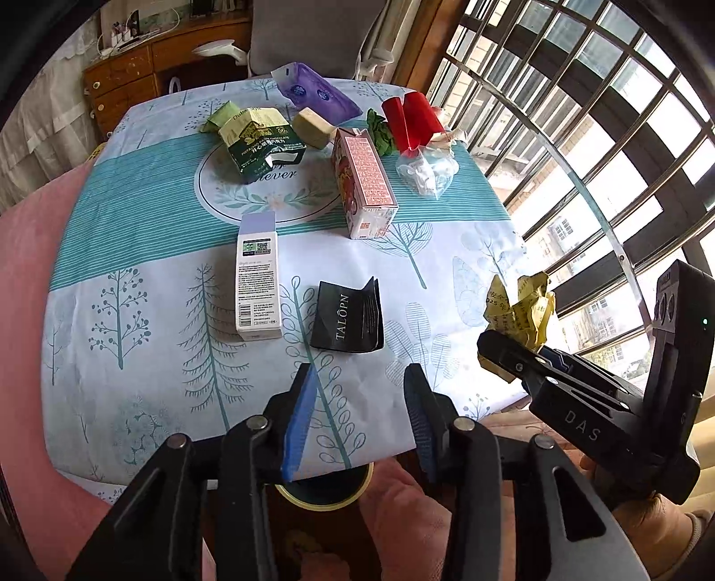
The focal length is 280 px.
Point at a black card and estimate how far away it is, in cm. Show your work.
Position in the image: (349, 320)
Edge pixels: (314, 319), (381, 314)
Apparent size = √((381 − 314)² + (319 − 314)²) = 67 px
True size ≈ 5.7 cm
Distance = focal length × true size / apparent size = 280 × 5.7 / 67 = 23.8 cm
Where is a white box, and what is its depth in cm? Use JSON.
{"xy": [258, 277], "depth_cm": 20.5}
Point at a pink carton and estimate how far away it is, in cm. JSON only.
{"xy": [364, 179], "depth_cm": 25.1}
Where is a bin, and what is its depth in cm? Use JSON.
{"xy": [324, 498], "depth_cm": 54.2}
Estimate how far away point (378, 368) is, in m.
0.23
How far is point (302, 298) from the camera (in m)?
0.25
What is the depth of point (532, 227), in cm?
60.4
